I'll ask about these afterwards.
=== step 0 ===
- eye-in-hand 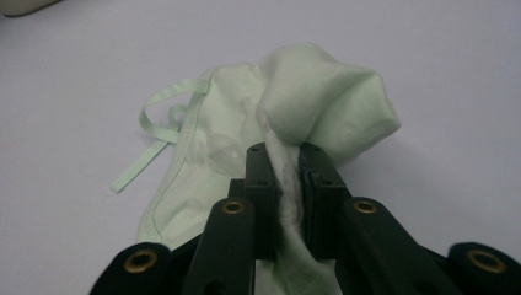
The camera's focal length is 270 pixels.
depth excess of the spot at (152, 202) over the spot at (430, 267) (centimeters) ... 8
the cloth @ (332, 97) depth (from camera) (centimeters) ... 9
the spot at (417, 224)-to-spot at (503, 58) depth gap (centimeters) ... 5
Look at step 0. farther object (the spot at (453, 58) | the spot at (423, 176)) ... spot at (453, 58)
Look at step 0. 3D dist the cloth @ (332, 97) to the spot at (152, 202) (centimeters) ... 10
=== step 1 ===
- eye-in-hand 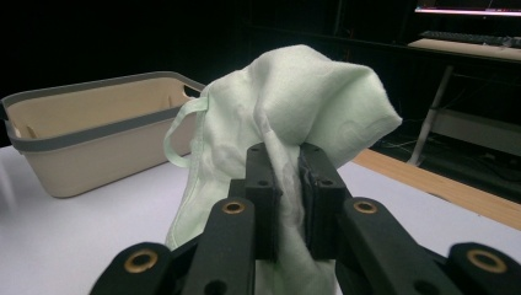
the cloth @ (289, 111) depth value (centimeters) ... 9
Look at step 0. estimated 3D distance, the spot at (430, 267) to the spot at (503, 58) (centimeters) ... 18
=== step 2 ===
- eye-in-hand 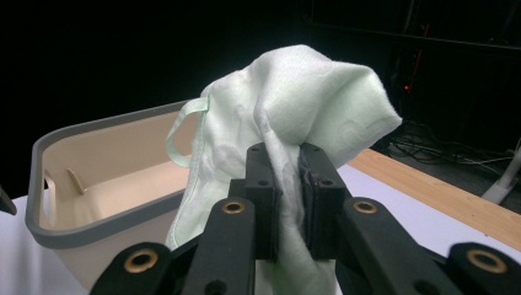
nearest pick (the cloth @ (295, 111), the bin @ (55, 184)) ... cloth
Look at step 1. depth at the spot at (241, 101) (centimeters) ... 11
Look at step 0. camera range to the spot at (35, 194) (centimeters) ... 15
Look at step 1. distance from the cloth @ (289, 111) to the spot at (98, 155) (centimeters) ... 32
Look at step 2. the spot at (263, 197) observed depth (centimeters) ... 7
